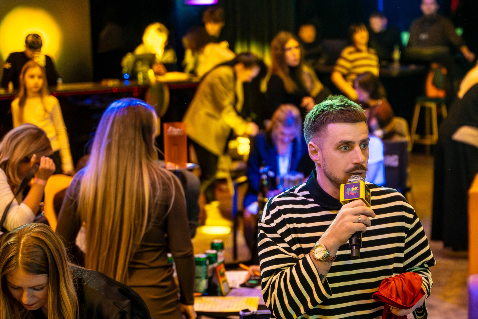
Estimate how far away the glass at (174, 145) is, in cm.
670.0
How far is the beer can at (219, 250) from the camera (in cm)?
650.0
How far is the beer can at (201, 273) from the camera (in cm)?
620.0
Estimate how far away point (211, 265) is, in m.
6.42
